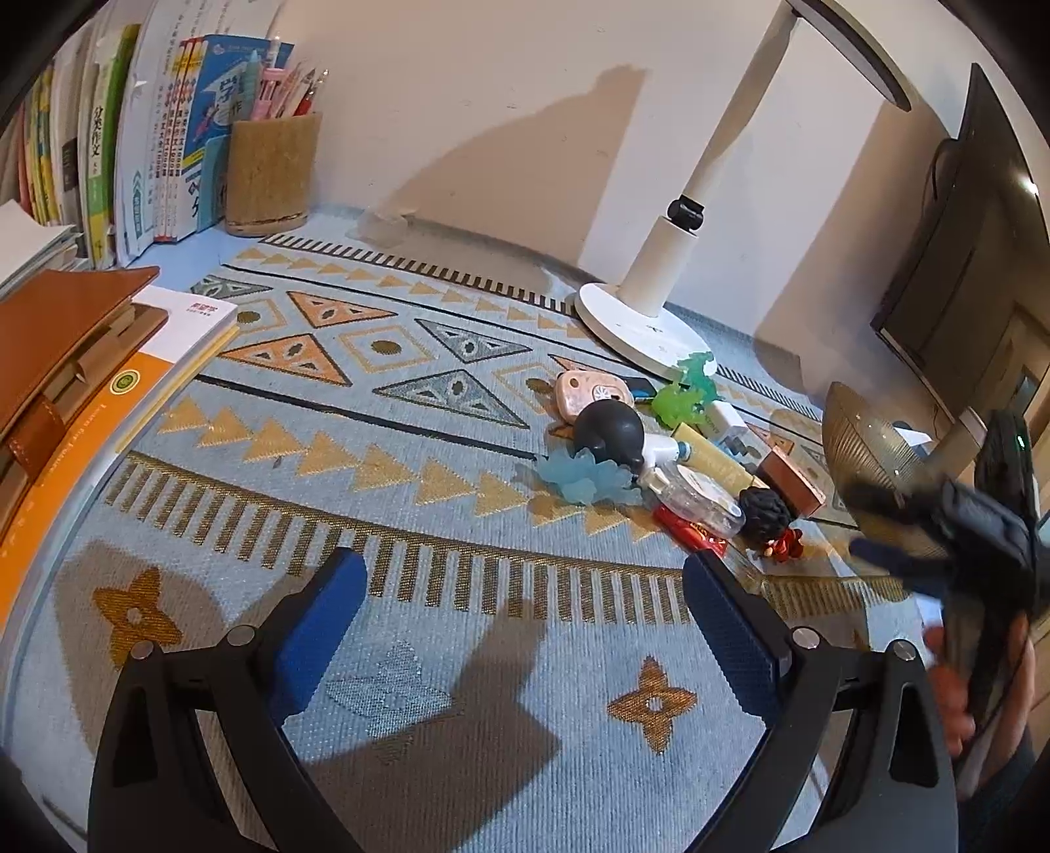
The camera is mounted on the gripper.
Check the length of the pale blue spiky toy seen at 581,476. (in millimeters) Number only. 45
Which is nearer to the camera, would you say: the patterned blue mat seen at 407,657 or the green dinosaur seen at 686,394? patterned blue mat
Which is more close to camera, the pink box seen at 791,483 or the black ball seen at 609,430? black ball
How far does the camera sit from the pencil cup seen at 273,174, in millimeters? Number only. 264
